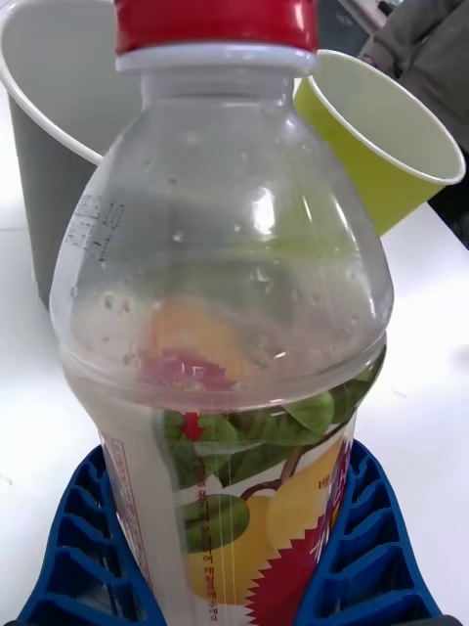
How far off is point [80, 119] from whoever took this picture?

About 32.7 cm.

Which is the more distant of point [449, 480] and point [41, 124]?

Point [449, 480].

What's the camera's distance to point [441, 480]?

About 45.8 cm.

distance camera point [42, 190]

About 23.9 cm.

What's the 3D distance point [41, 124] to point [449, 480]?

About 54.1 cm.

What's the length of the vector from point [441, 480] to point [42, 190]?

About 51.2 cm.

